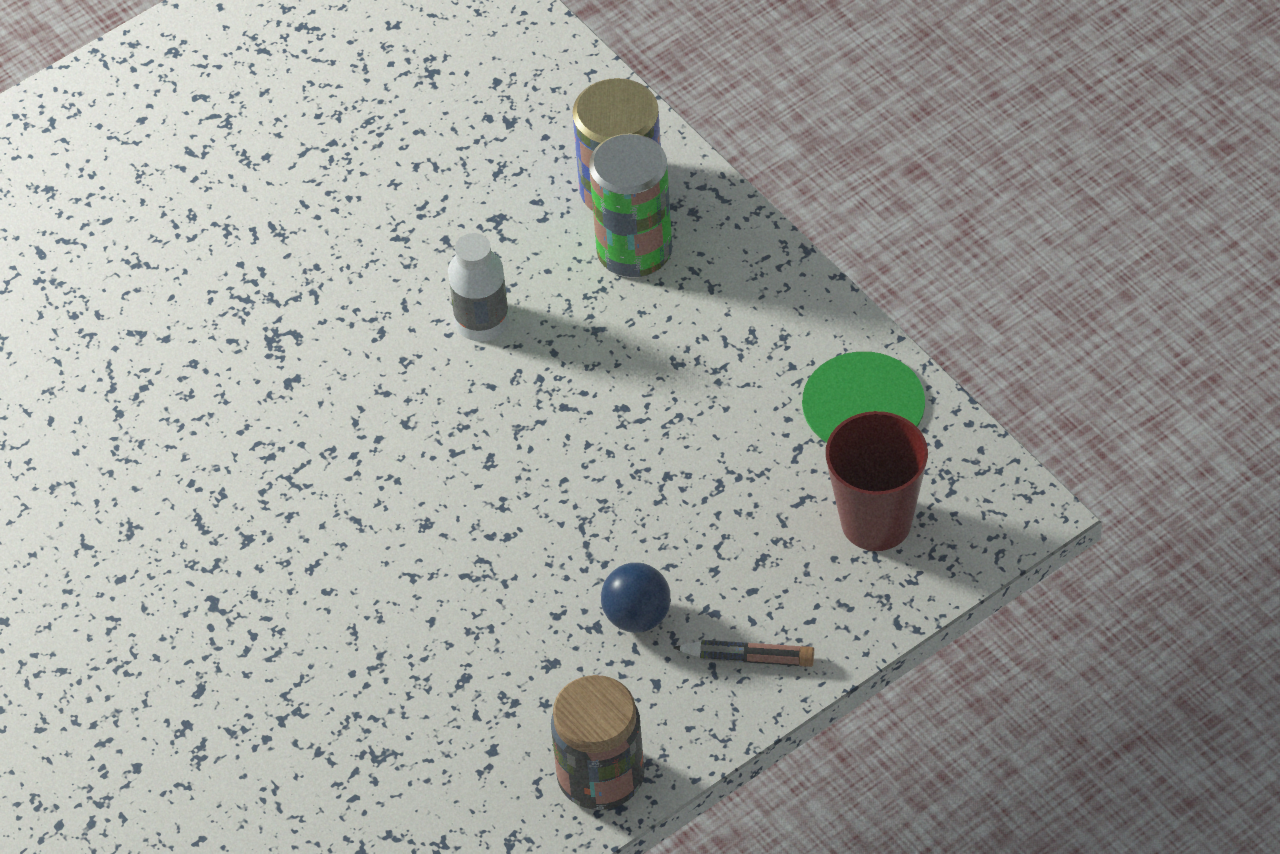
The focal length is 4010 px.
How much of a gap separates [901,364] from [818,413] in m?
0.087

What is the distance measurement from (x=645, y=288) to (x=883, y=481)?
0.299m

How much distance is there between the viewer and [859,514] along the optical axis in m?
3.234

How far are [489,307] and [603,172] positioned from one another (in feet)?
0.493

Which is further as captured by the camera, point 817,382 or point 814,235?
point 814,235

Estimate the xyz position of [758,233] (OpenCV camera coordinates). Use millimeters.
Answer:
(103, -168, 3487)

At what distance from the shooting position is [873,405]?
3.367 meters

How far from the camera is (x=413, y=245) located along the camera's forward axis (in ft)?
11.470

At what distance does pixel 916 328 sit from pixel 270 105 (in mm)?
1106

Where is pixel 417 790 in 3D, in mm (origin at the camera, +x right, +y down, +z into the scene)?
(-176, 288, 3169)

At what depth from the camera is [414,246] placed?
349.5 centimetres

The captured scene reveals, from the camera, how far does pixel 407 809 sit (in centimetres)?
315.9

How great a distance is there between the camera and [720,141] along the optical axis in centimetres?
465.6

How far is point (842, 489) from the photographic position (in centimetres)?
321.5

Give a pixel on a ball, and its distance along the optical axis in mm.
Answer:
[635, 597], 3205 mm

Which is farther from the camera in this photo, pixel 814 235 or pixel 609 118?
pixel 814 235

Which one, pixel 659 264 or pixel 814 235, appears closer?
pixel 659 264

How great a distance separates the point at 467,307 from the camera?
3.395 m

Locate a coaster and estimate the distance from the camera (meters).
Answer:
[860,390], 3.377 meters
